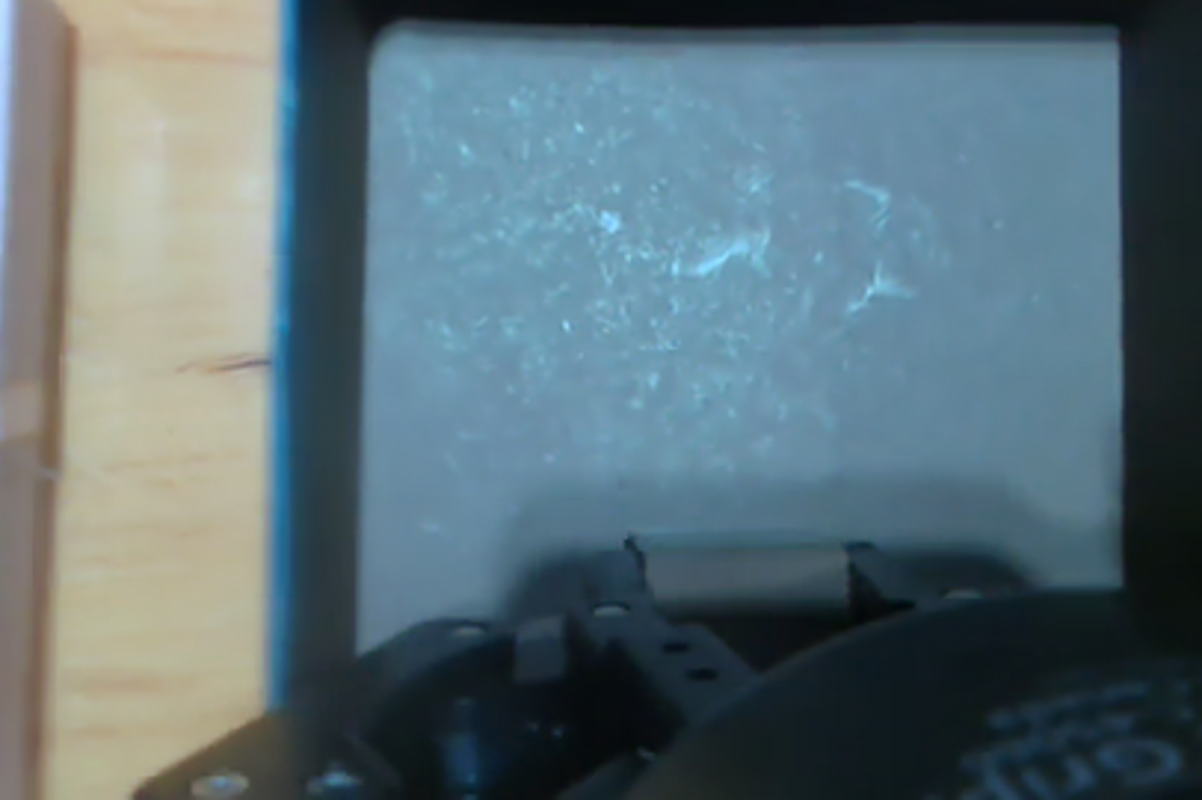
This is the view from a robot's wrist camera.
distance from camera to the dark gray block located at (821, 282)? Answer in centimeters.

25

